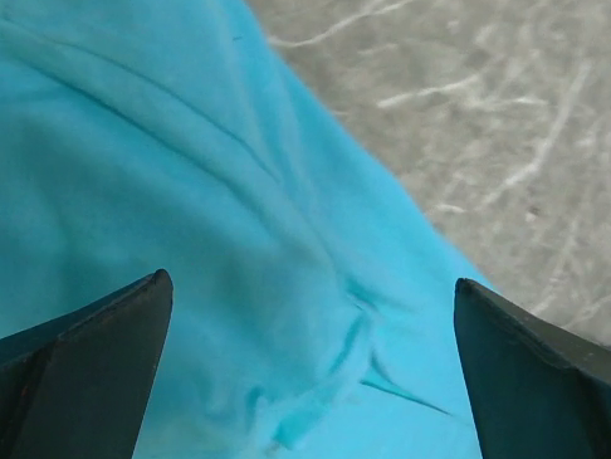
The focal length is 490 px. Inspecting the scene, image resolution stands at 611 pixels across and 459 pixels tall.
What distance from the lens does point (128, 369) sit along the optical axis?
0.400 ft

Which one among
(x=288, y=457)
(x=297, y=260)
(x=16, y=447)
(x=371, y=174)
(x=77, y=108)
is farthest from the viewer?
(x=288, y=457)

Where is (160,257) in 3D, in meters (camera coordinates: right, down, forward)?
(-0.052, 0.010, 0.181)

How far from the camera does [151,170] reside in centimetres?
16.8

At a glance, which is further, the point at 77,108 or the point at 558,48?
the point at 558,48

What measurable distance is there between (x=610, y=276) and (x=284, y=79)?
490 millimetres

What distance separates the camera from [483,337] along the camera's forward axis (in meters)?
0.118

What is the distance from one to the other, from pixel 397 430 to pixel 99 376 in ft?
0.915

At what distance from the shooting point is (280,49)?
20.2 cm

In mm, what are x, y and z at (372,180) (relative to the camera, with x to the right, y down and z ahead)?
(34, -25, 248)

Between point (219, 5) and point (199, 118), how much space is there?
39 mm

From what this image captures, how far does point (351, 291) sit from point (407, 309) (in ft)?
0.217

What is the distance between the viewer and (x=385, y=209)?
262 mm

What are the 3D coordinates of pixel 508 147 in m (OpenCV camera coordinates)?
(0.138, -0.055, 0.326)

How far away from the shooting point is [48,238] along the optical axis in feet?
0.524

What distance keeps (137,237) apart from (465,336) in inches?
4.46

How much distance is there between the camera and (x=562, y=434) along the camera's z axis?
77 millimetres

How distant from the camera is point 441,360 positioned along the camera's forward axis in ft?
1.138

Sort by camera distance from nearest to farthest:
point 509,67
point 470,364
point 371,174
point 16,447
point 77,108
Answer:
point 16,447 → point 470,364 → point 77,108 → point 371,174 → point 509,67

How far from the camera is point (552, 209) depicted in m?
0.394

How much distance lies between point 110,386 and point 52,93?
0.089m

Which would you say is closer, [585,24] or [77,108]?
[77,108]

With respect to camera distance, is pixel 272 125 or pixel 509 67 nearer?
pixel 272 125
